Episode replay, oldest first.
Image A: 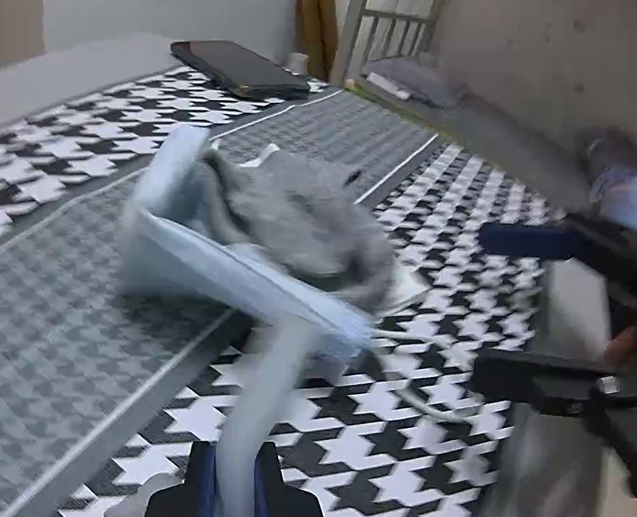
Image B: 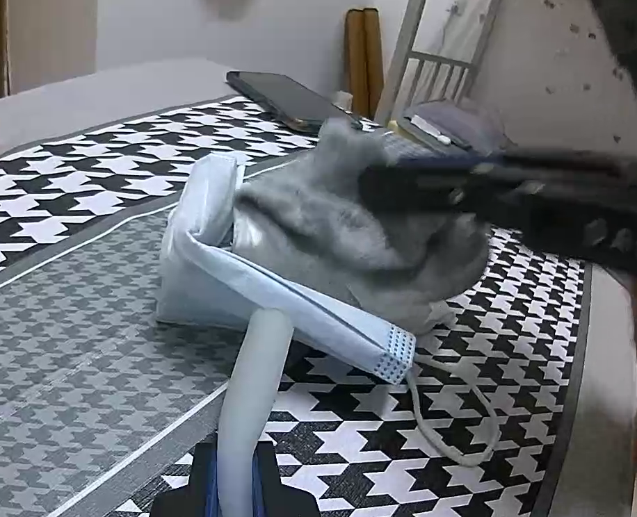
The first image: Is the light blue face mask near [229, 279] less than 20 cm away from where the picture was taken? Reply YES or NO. YES.
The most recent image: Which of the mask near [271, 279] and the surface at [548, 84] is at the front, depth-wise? mask near [271, 279]
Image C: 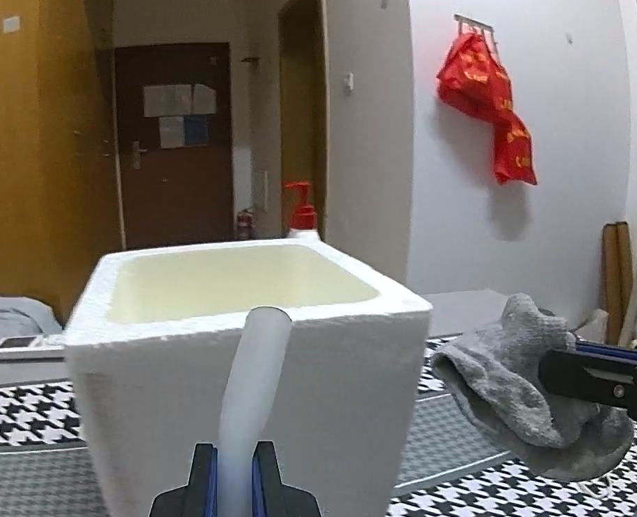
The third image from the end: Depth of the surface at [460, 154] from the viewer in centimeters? 38.6
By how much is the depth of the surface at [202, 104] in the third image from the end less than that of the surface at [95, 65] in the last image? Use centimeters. 197.0
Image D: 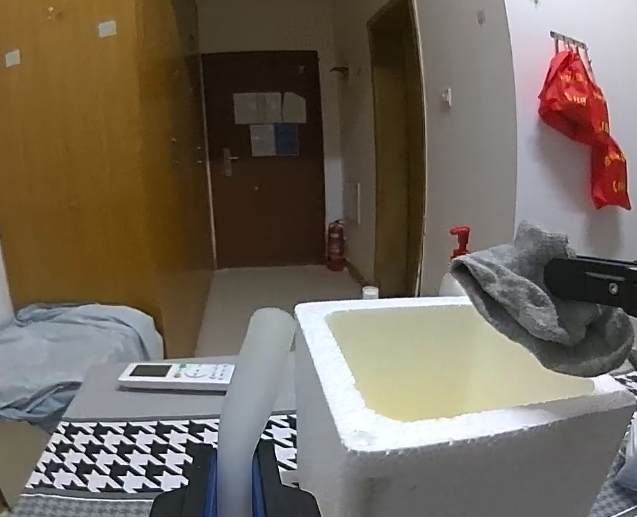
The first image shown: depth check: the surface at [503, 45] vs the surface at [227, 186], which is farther surface at [503, 45]
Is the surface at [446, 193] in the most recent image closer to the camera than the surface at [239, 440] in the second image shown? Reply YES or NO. NO.
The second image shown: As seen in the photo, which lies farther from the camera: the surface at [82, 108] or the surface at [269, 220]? surface at [82, 108]
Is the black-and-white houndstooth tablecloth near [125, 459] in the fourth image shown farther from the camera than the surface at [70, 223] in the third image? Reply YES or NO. NO.
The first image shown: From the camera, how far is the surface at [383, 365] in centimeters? 16.8
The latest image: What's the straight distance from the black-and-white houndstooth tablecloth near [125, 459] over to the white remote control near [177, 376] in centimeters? 14.9
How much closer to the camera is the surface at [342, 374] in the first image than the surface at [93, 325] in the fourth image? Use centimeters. 106.4
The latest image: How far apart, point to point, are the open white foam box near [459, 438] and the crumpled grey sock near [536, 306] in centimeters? 7.1
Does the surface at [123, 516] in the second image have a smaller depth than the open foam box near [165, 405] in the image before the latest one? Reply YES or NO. YES.
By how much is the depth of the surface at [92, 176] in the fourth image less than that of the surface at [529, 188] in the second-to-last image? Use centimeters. 46.9
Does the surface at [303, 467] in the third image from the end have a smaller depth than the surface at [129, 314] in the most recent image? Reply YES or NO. YES.
